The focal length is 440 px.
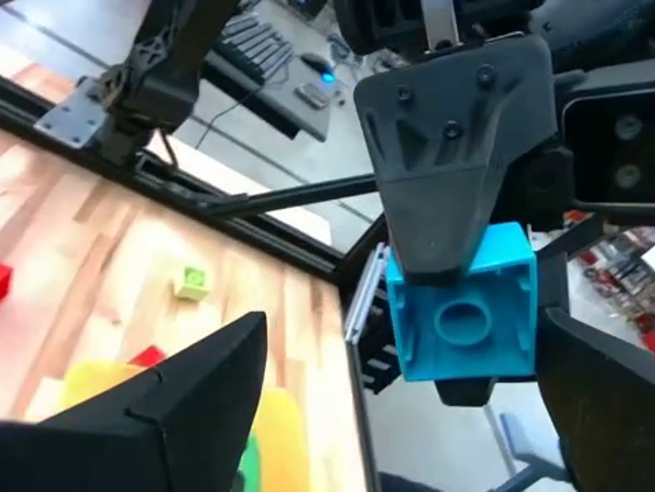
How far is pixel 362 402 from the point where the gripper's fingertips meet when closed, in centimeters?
47.8

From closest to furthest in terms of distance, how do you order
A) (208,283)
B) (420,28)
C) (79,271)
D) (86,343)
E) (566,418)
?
(566,418) < (420,28) < (86,343) < (79,271) < (208,283)

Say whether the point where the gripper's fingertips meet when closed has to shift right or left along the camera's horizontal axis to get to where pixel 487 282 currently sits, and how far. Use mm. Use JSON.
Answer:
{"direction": "right", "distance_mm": 17}

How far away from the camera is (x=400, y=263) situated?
91mm

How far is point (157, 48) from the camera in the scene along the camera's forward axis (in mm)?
489

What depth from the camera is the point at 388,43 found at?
147 millimetres

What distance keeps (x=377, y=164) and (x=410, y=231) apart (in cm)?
2.8

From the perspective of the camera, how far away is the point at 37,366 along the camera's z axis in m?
0.36

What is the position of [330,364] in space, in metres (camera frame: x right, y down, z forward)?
(0.005, 0.152, 0.569)

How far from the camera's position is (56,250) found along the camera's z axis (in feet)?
1.47

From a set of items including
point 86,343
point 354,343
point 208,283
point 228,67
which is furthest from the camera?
point 228,67

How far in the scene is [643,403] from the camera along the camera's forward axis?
0.211ft

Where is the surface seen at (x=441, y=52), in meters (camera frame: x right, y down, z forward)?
(0.034, -0.057, 0.130)

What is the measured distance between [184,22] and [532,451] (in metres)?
0.87

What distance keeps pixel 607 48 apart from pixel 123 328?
431 millimetres

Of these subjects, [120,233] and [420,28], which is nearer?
[420,28]

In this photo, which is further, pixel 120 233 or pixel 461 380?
pixel 120 233

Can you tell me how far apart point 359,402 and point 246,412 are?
487 mm

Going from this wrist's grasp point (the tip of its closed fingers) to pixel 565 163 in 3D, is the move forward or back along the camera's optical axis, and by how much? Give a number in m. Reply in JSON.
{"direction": "forward", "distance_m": 0.042}

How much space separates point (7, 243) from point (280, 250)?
0.33 meters

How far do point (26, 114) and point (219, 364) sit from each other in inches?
23.29

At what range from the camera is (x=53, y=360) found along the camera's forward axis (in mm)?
370

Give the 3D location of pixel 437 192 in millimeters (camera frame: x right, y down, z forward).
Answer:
(26, -13, 102)

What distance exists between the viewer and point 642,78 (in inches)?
5.76

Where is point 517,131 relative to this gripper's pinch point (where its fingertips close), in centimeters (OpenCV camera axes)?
(3.7, -5.2, 1.3)

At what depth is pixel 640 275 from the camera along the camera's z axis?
3729mm
